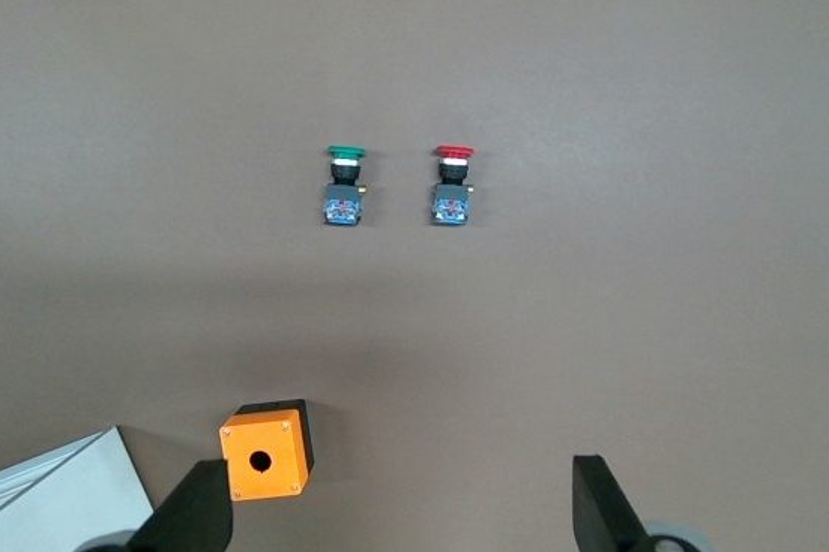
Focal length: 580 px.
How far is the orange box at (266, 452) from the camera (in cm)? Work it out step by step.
Real size ≈ 9.4 cm
Edges: (261, 404), (272, 497)
Size in pixels = √((272 - 261)² + (497 - 404)²) = 94 px
Distance from the camera = focal length · real size / size in pixels = 580 · 9.4 / 94 = 58.0 cm
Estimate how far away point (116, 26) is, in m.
0.593
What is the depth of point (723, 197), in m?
0.607
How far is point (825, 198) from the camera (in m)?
0.606
